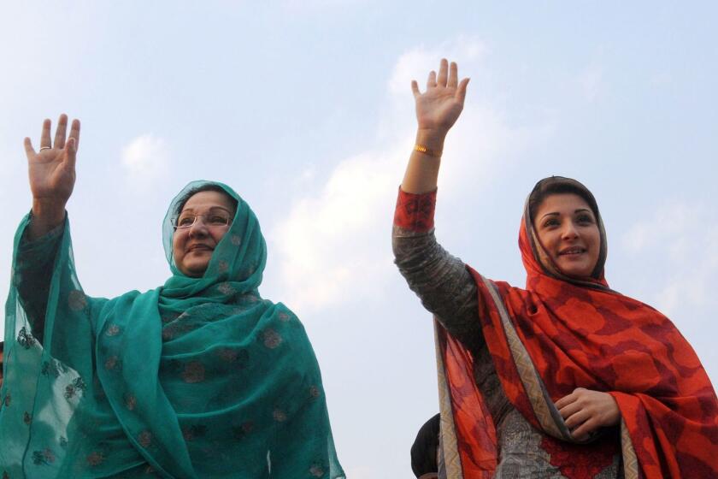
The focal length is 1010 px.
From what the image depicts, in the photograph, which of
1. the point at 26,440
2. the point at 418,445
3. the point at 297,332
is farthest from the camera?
the point at 418,445

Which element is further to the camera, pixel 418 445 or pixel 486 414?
pixel 418 445

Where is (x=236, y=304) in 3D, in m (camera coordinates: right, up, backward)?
(-0.49, -0.26, -4.03)

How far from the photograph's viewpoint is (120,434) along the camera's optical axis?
3.44m

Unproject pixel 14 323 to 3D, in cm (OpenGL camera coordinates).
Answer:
(-120, -29, -352)

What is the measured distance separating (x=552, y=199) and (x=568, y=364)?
81 cm

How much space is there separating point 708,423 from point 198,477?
1802mm

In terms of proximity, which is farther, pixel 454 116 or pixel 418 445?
pixel 418 445

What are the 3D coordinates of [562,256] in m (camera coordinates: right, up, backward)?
(0.82, -0.07, -4.07)

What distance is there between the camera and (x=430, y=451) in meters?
4.81

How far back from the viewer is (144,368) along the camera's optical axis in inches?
139

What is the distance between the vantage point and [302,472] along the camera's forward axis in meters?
3.68

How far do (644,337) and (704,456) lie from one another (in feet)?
1.68

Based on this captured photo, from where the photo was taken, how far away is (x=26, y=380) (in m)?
3.44

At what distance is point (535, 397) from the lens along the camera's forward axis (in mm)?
3562

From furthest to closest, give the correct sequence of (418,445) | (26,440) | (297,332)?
(418,445)
(297,332)
(26,440)

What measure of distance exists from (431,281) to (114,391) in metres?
1.21

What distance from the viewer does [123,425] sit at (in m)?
3.42

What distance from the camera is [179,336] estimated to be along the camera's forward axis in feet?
12.3

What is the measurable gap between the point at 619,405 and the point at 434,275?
806 millimetres

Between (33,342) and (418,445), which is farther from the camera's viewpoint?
(418,445)

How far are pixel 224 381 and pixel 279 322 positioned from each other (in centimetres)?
38

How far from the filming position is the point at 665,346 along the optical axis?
3818 mm
